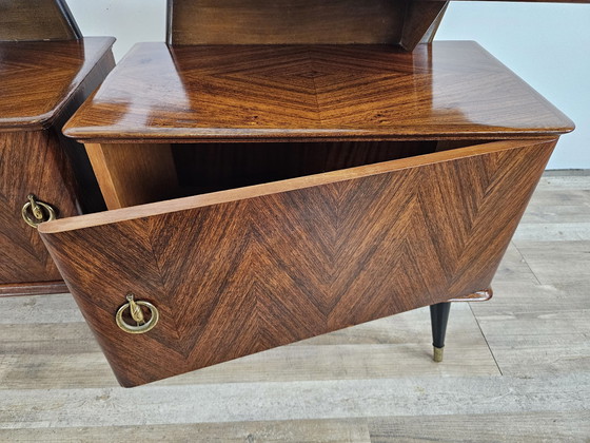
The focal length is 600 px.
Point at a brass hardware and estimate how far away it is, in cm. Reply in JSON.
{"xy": [137, 315], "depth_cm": 68.4}
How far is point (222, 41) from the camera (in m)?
0.96
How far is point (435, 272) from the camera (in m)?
0.82
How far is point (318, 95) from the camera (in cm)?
78.8
